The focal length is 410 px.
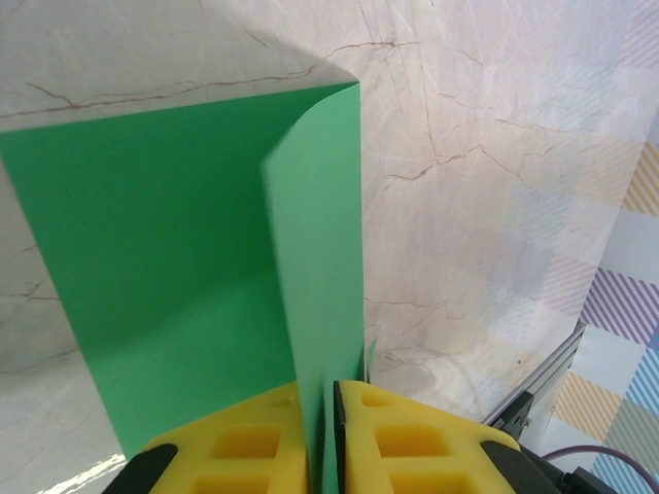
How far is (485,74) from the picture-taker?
0.175 metres

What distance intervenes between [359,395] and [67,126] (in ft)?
0.254

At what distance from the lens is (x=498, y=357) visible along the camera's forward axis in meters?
0.335

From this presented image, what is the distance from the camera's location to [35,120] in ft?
0.242

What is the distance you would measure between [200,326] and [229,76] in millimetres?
67

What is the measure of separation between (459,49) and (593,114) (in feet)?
0.672

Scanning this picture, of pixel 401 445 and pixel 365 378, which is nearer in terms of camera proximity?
pixel 401 445

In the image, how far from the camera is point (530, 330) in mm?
381

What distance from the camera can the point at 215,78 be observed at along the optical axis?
94mm

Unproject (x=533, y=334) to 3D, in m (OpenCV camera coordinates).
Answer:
(0.208, 0.086, 0.397)

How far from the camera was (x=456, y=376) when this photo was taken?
0.279 metres

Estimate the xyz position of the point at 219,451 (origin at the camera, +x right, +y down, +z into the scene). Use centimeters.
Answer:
(-1.7, 3.4, 6.7)

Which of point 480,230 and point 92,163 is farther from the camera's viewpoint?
point 480,230

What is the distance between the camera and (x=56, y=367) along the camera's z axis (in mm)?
91

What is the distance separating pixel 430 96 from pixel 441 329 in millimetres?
135

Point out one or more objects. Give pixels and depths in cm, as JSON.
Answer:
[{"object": "green paper", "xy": [176, 258], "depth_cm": 10.2}, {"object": "worktop", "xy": [494, 154], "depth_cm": 20.7}]

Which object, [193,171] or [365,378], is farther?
[365,378]

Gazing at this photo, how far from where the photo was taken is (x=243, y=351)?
0.423ft
